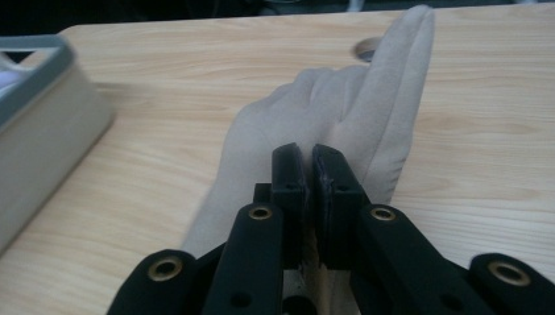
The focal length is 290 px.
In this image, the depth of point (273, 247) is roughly 6 centimetres.
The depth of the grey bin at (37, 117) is 24 centimetres.
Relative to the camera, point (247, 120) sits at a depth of 19 centimetres.
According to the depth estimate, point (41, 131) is 24 centimetres from the camera.
